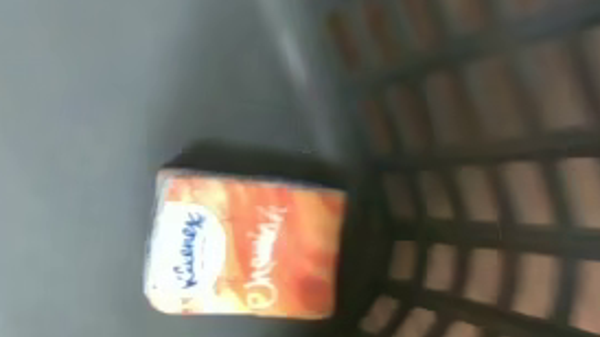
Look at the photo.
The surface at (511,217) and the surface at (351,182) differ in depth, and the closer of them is the surface at (511,217).
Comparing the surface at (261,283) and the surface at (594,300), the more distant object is the surface at (261,283).
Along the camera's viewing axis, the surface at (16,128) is twenty-seven centimetres out.
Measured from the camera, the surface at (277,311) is twenty-nine centimetres away.
